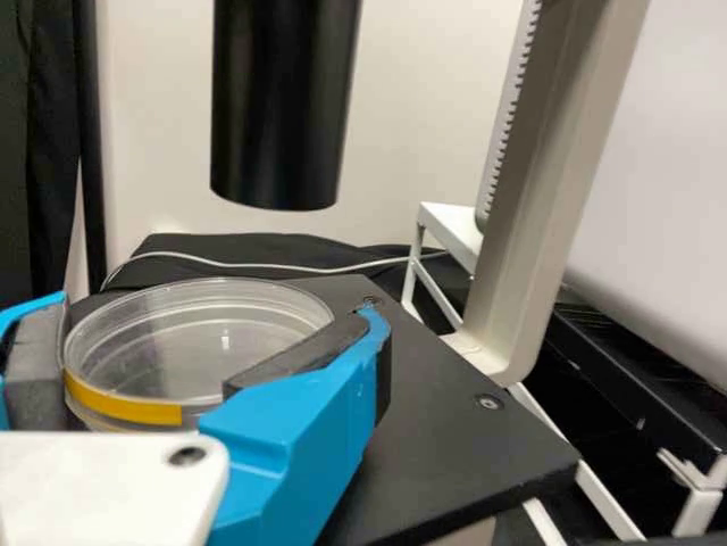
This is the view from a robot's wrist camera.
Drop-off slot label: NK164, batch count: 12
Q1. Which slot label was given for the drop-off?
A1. The drop-off slot label is NK164.

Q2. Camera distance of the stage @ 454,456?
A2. 19 centimetres.

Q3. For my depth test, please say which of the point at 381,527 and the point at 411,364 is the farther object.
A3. The point at 411,364 is farther.

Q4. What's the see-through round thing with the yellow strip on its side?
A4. A petri dish

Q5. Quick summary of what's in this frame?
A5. A gripper with blue and dark grey fingers is holding a clear round dish by a flat black platform, with a black cylinder hanging overhead.

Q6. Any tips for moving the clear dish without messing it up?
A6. Keep it level and grip it gently by the sides so the plastic doesn't crack or tip.

